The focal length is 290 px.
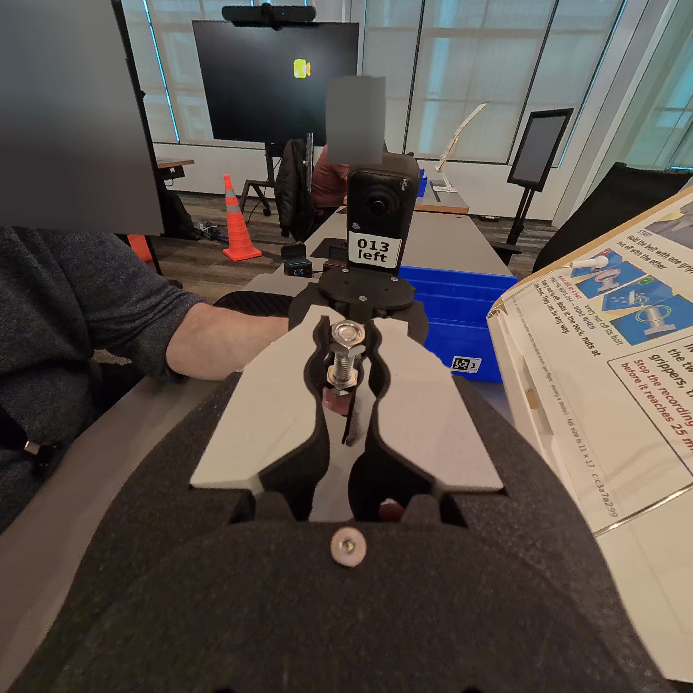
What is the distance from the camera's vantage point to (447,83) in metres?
3.885

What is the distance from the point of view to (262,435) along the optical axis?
0.072 metres

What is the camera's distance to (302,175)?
2036mm

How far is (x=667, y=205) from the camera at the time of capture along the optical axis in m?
0.240

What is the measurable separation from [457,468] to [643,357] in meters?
0.175

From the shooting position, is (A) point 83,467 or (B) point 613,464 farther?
(A) point 83,467

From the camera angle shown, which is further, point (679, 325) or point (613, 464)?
point (679, 325)

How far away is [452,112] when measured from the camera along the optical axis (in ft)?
13.266

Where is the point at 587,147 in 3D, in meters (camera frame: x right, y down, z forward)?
(3.223, -2.668, 3.890)

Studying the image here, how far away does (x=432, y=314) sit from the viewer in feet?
2.007

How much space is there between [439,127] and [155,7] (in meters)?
4.041

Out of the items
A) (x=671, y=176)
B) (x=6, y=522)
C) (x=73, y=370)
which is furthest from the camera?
(x=671, y=176)

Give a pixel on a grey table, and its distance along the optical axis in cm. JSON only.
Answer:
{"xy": [443, 240], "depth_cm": 125.3}

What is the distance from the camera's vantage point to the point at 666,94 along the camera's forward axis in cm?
336.9

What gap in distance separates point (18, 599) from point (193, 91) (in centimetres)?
591.6

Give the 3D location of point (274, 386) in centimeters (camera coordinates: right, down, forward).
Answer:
(-2.2, 1.2, 8.7)

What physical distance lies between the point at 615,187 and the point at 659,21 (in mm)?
4037

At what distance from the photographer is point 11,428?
0.838 ft
